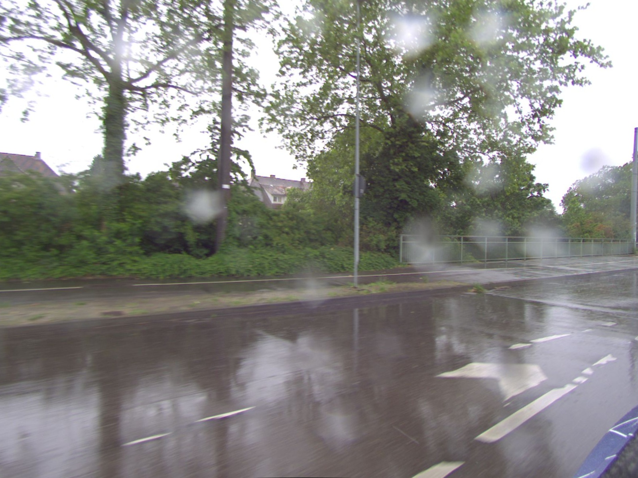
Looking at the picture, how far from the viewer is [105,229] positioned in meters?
11.5

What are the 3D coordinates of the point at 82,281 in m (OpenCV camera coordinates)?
(-6.48, 1.13, 10.62)

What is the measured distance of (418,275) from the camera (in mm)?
13491

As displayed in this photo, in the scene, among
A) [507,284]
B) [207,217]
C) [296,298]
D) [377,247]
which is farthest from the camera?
[377,247]

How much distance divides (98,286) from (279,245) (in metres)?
6.08

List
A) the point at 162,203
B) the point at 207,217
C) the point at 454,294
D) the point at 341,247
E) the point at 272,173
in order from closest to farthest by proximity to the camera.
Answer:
the point at 454,294, the point at 162,203, the point at 207,217, the point at 341,247, the point at 272,173

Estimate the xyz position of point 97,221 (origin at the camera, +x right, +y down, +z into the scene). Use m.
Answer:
(-6.77, -0.52, 11.85)

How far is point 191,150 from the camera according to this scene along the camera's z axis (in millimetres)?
16750

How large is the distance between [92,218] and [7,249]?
220cm

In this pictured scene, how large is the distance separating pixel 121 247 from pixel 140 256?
61 cm

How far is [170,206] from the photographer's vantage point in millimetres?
11826

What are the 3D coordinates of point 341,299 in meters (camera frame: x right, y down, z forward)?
(0.52, 1.35, 9.22)

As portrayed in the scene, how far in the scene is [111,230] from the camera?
37.1ft

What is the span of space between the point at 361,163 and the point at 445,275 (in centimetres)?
665

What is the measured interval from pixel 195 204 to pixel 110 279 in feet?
12.5

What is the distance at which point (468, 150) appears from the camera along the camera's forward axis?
22.1 m

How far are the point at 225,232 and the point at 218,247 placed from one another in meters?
0.55

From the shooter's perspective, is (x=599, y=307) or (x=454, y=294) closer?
(x=599, y=307)

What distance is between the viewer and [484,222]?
37487 millimetres

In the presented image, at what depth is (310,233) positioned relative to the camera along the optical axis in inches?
608

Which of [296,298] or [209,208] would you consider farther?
[209,208]

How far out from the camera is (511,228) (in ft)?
109

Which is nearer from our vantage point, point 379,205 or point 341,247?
point 341,247
